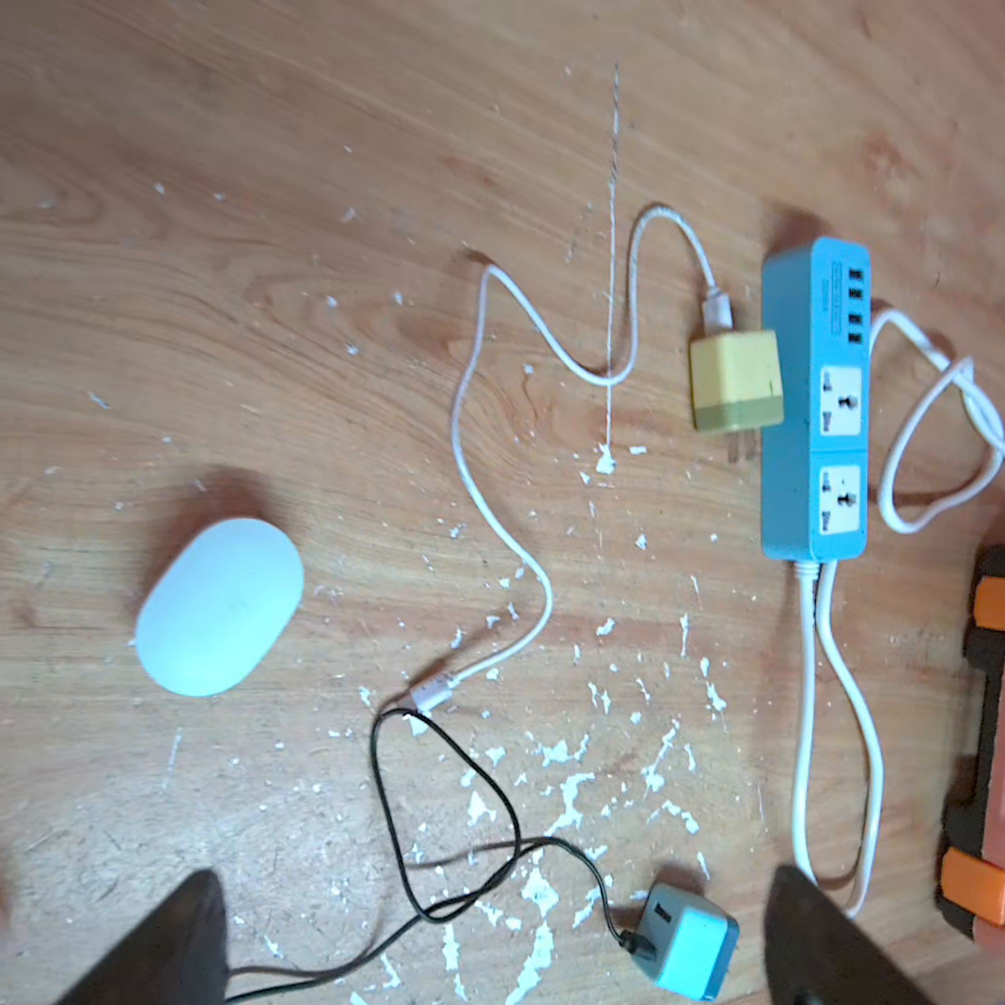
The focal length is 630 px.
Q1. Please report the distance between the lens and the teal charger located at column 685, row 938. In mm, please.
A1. Somewhere near 318 mm.

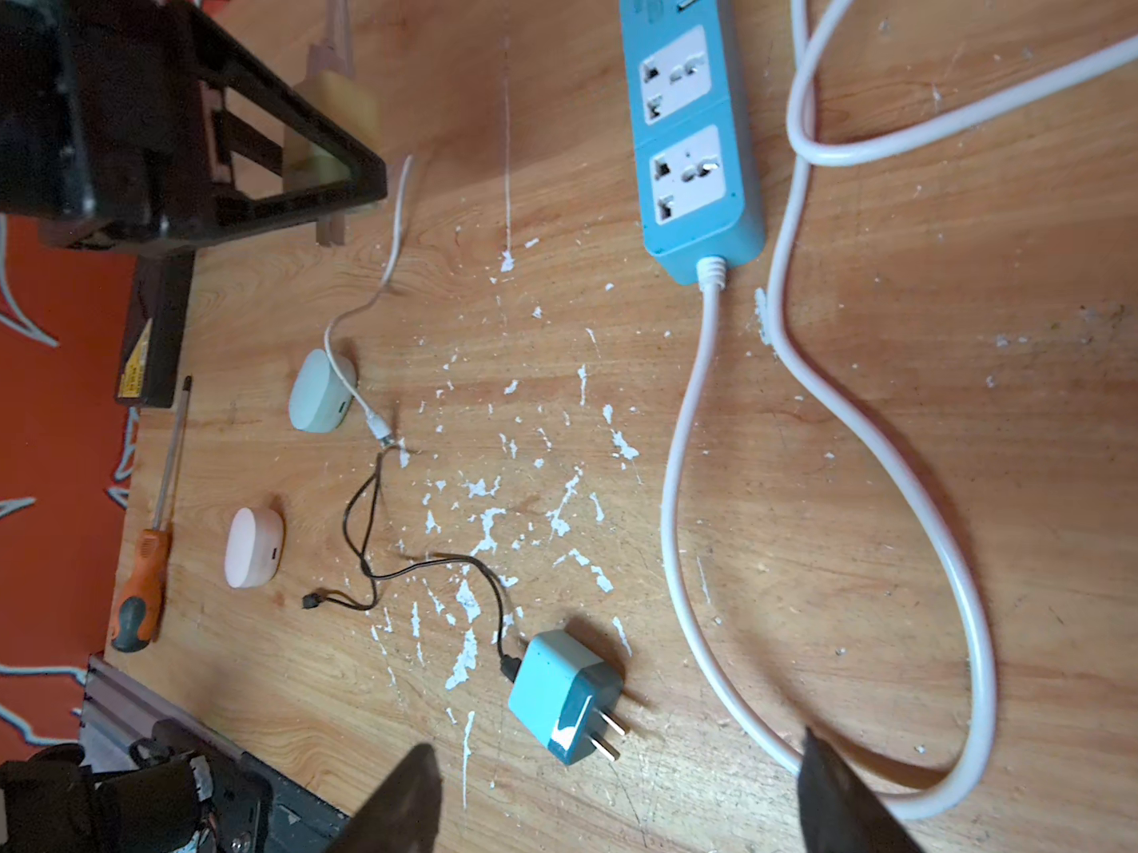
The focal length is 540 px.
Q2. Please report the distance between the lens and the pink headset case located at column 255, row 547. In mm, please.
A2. Somewhere near 419 mm.

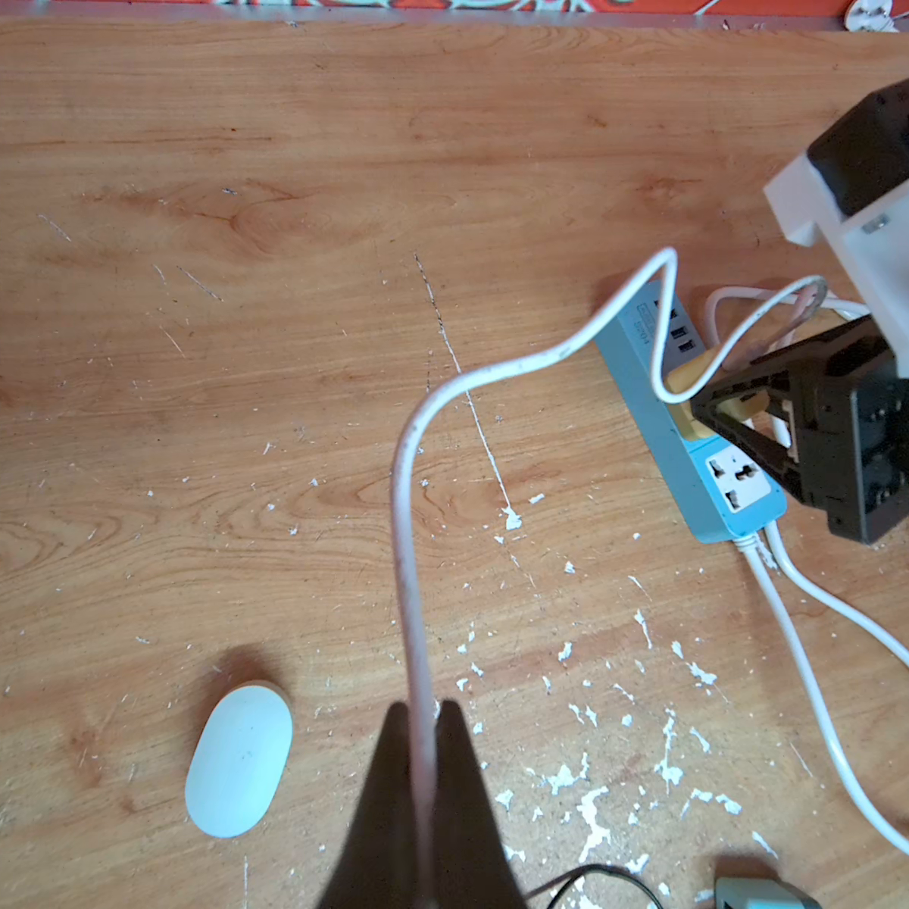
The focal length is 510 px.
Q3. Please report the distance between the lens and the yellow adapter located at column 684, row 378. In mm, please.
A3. Somewhere near 303 mm.

